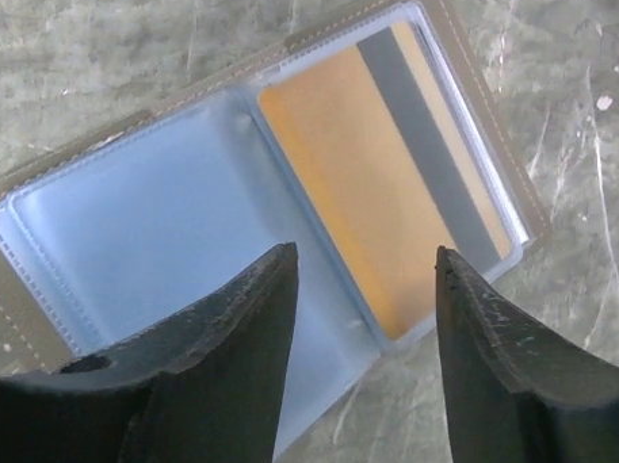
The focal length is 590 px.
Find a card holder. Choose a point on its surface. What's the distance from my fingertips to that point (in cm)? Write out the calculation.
Where the fingertips would meet: pixel (365, 258), depth ≈ 14.9 cm
Card holder: pixel (329, 150), depth ≈ 17.0 cm
Forward = object depth − fingertip depth = 17.0 − 14.9 = 2.1 cm
Right of the fingertips ≈ -1.1 cm
Down from the fingertips ≈ -2.9 cm
Straight-line distance = √(forward² + right² + down²) = √(2.1² + (-1.1)² + (-2.9)²) = 3.7 cm
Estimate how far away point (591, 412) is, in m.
0.042
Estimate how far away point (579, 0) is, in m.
0.224
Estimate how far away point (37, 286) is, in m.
0.136
